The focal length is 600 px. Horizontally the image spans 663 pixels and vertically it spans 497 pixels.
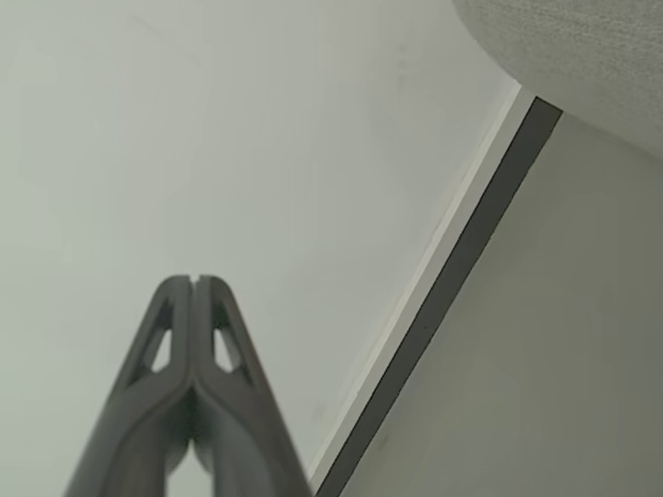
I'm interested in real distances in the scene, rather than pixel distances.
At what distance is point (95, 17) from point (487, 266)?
0.56 meters

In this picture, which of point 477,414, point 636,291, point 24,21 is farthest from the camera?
point 477,414

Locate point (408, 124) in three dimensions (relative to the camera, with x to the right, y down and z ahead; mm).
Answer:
(81, -138, 692)

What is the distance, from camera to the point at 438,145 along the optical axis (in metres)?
0.71

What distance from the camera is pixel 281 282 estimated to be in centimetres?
73.9

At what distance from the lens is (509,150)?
0.74 metres

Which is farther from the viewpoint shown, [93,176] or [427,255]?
[427,255]

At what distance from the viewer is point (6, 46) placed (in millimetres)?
534

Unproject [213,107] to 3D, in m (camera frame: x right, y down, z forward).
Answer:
(-0.125, -0.150, 0.620)

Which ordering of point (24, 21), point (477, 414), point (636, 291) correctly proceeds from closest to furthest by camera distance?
point (24, 21) < point (636, 291) < point (477, 414)

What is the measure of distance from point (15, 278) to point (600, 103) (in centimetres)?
60.0

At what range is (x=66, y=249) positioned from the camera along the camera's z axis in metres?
0.64

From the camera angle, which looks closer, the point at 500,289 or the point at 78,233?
the point at 78,233

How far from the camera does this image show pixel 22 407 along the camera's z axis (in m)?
0.72

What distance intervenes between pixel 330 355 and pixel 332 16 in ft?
1.40

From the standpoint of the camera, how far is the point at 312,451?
0.88m

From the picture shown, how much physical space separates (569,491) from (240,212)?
441 mm

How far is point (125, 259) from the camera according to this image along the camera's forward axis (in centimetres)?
66.7

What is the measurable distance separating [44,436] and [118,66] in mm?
511

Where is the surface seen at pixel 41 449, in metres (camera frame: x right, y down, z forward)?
(-0.398, 0.281, 0.757)

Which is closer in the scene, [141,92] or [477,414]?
[141,92]

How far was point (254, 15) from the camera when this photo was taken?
0.59 meters

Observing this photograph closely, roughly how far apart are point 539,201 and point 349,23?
0.32 meters
